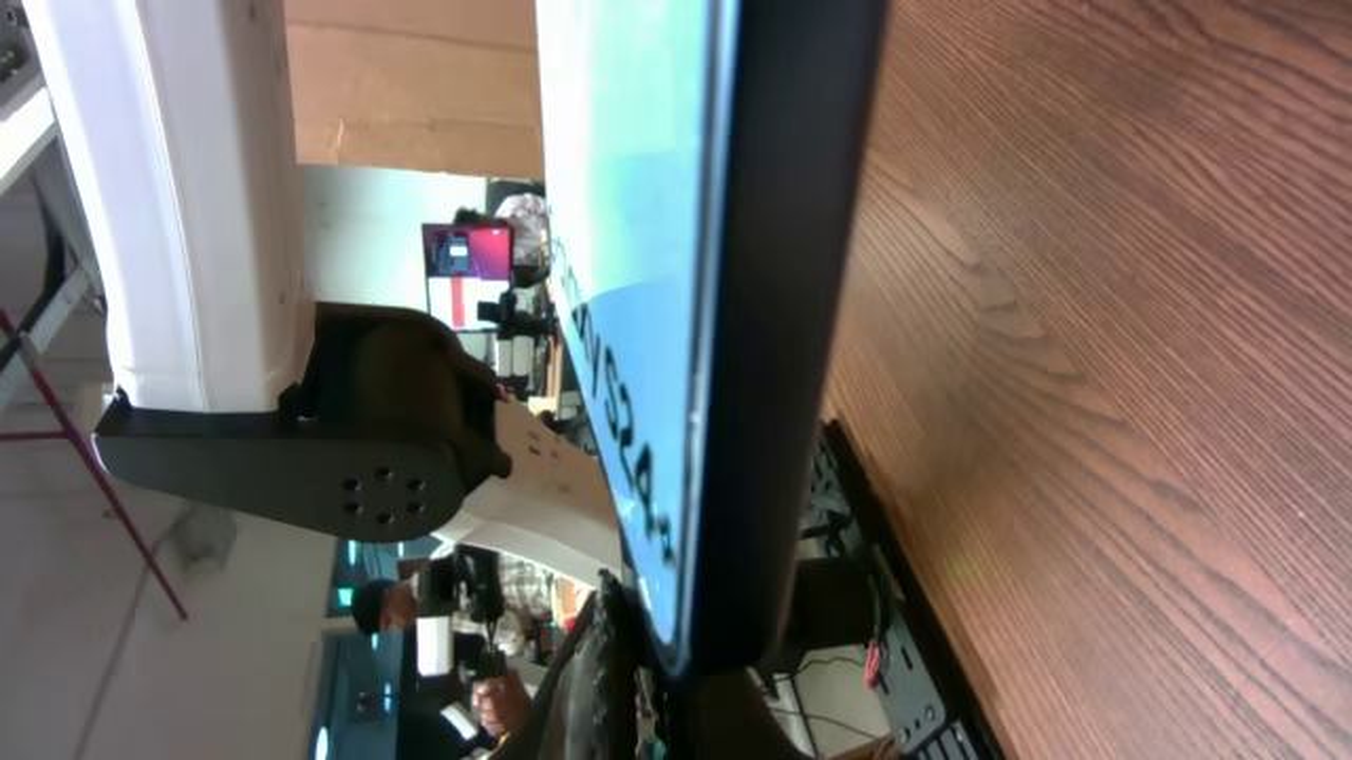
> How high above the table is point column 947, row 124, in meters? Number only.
0.000
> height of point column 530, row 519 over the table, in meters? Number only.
0.274
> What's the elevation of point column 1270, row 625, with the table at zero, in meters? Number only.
0.000
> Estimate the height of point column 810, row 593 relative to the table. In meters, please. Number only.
0.080
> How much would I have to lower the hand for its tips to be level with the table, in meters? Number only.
0.275
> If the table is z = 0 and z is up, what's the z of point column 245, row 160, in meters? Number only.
0.365
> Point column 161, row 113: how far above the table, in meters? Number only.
0.383
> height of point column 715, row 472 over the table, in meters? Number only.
0.287
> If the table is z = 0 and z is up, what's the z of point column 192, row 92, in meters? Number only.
0.374
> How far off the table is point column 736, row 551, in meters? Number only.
0.284
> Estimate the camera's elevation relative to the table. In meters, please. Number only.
0.301
